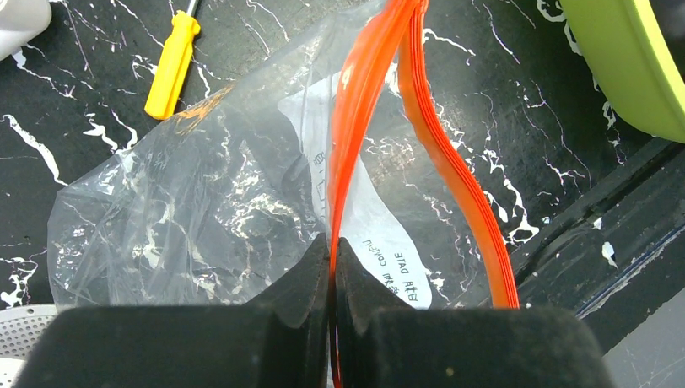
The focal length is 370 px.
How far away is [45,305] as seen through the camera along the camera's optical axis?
0.818ft

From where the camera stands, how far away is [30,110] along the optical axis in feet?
0.767

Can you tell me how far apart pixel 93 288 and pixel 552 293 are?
1.241 ft

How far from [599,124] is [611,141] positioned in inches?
0.78

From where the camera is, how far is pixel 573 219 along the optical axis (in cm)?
32.3

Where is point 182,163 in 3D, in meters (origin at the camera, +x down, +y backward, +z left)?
(-0.022, -0.259, 0.114)

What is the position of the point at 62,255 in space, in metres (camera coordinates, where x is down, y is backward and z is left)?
(0.043, -0.250, 0.196)

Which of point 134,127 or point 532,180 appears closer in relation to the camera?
point 134,127

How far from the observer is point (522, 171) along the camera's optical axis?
0.305 metres

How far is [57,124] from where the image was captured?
0.238m

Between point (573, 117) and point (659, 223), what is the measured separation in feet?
0.463

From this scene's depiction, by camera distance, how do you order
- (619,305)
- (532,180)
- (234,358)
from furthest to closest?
(619,305)
(532,180)
(234,358)

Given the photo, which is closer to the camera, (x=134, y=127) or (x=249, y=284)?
(x=134, y=127)

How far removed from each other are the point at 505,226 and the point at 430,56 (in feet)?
0.504

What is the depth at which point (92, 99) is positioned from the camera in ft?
0.786

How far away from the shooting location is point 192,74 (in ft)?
0.816

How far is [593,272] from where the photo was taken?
13.16 inches

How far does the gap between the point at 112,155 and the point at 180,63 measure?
79 millimetres

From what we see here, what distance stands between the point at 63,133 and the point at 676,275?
532 mm

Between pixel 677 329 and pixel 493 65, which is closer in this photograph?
pixel 493 65

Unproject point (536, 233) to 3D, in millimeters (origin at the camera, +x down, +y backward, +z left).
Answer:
(34, -317, -169)

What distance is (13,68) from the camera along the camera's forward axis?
229mm

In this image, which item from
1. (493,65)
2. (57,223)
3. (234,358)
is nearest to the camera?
(234,358)
